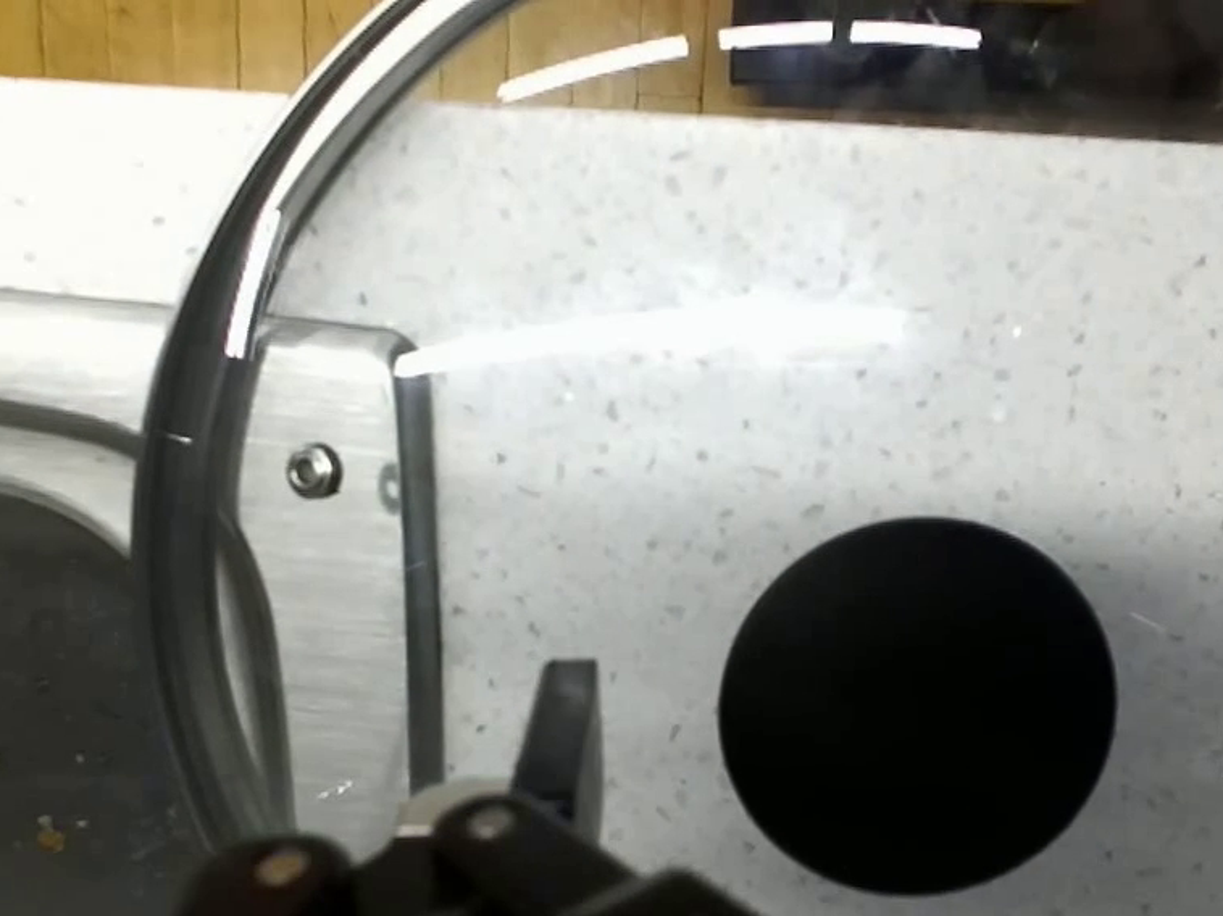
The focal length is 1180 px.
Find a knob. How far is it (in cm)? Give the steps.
Pixel: (917, 705)
Edges: (718, 707), (1117, 707)
Size in the image = 1117 − 718 = 399 px
True size ≈ 5.7 cm
Distance from the camera = focal length × true size / size in the image = 1180 × 5.7 / 399 = 16.9 cm
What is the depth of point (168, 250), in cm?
22.8
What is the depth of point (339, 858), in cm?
10.8
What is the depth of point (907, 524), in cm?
16.4
